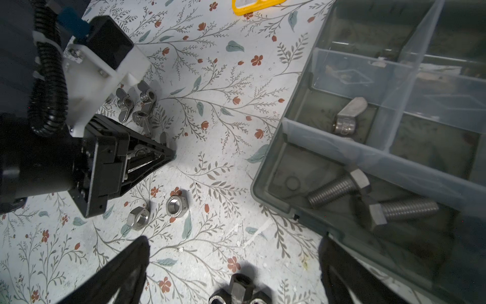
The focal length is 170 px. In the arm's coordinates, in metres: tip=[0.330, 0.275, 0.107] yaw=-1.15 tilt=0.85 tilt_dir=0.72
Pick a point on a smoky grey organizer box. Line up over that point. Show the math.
Smoky grey organizer box: at (273, 168)
Spot straight below the gripper: (261, 228)
Error right in the image ≈ 0.018 m
Error up in the image ≈ 0.058 m
Image right, in the arm's axes = (cos(yaw), sin(yaw)) = (cos(-1.15), sin(-1.15)) = (0.408, -0.913)
Image up, in the arm's axes = (-sin(yaw), cos(yaw)) = (0.913, 0.408)
Move = error right · image right + error up · image up = 0.018 · (0.408, -0.913) + 0.058 · (0.913, 0.408) = (0.060, 0.007) m
Goal = tip + move = (0.330, 0.275) + (0.060, 0.007) = (0.390, 0.282) m
Length of the move = √(0.060² + 0.007²) = 0.060 m
Already lined up (within 0.02 m)? 0.060 ≥ 0.02, so no
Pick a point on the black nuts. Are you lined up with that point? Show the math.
Black nuts: at (238, 288)
Spot straight below the gripper: (261, 228)
Error right in the image ≈ -0.020 m
Error up in the image ≈ -0.046 m
Image right, in the arm's axes = (cos(yaw), sin(yaw)) = (cos(-1.15), sin(-1.15)) = (0.408, -0.913)
Image up, in the arm's axes = (-sin(yaw), cos(yaw)) = (0.913, 0.408)
Move = error right · image right + error up · image up = -0.020 · (0.408, -0.913) + (-0.046) · (0.913, 0.408) = (-0.050, -0.001) m
Goal = tip + move = (0.330, 0.275) + (-0.050, -0.001) = (0.280, 0.274) m
Length of the move = √((-0.050)² + (-0.001)²) = 0.050 m
Lined up (within 0.02 m)? 0.050 ≥ 0.02, so no
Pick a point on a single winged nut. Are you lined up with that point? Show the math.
Single winged nut: at (348, 116)
Spot straight below the gripper: (261, 228)
Error right in the image ≈ 0.093 m
Error up in the image ≈ 0.095 m
Image right, in the arm's axes = (cos(yaw), sin(yaw)) = (cos(-1.15), sin(-1.15)) = (0.408, -0.913)
Image up, in the arm's axes = (-sin(yaw), cos(yaw)) = (0.913, 0.408)
Move = error right · image right + error up · image up = 0.093 · (0.408, -0.913) + 0.095 · (0.913, 0.408) = (0.125, -0.046) m
Goal = tip + move = (0.330, 0.275) + (0.125, -0.046) = (0.455, 0.229) m
Length of the move = √(0.125² + (-0.046)²) = 0.133 m
Lined up (within 0.02 m)? 0.133 ≥ 0.02, so no
